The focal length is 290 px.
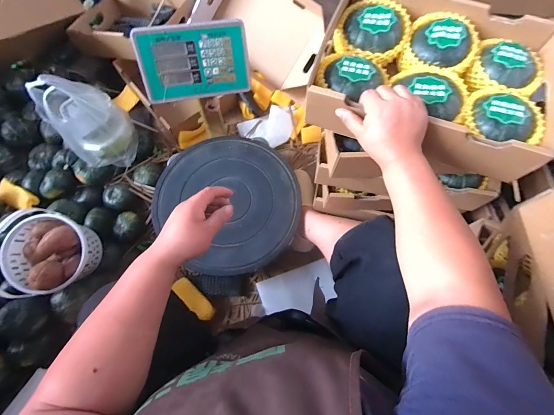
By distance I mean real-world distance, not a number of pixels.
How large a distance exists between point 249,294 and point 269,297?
0.056 m

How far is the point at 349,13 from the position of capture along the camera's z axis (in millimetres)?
518

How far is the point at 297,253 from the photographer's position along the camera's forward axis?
840 mm

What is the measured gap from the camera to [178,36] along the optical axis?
63.6cm

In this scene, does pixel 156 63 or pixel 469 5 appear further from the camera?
pixel 156 63

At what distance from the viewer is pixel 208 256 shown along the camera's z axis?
73.1 cm

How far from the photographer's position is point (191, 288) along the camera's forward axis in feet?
2.520

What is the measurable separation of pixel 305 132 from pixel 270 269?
45.4cm

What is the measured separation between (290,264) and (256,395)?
23.84 inches

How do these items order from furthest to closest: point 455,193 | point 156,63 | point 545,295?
1. point 156,63
2. point 455,193
3. point 545,295

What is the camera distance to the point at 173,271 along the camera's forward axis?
0.371 meters

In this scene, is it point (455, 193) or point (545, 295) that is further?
point (455, 193)

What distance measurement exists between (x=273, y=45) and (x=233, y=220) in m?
0.648

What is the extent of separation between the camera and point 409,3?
50.4 centimetres

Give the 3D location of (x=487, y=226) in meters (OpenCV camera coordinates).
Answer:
(0.386, 0.035, 0.537)

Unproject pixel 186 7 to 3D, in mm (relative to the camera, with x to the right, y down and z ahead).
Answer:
(-287, -638, 934)

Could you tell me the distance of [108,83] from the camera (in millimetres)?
1062

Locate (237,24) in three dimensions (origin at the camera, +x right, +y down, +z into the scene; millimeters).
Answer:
(-89, -408, 654)

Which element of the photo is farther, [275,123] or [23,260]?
[275,123]

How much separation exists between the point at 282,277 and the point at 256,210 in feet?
0.687

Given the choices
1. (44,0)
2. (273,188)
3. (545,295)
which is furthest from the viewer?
(44,0)

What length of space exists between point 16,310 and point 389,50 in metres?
0.941

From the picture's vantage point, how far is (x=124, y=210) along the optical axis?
2.805ft
